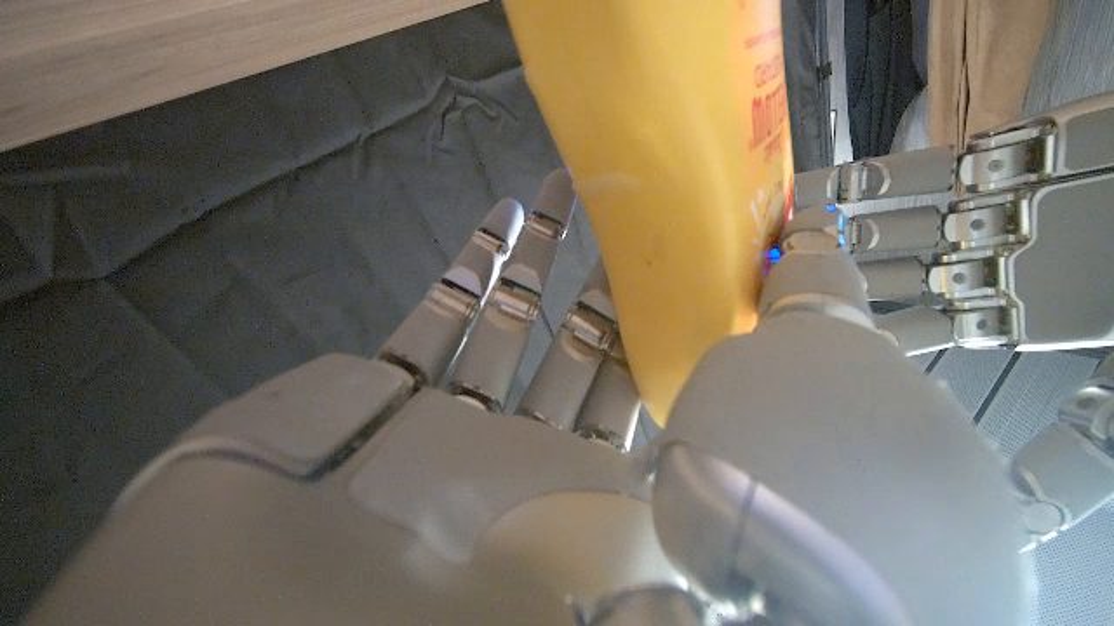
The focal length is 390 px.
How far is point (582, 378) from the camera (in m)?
0.113
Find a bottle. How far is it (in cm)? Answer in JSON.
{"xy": [671, 192], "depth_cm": 8.7}
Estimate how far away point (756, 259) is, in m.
0.097
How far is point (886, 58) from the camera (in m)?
1.351
